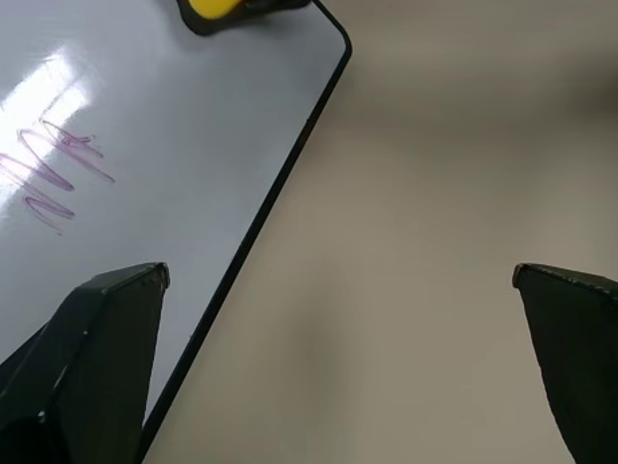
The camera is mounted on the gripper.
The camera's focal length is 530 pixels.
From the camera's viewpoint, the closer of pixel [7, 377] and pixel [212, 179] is pixel [7, 377].
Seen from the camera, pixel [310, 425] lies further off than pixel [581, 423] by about 9 cm.
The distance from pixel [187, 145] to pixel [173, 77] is 3 cm.
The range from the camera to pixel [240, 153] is 21 cm.
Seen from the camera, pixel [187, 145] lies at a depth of 19 cm.
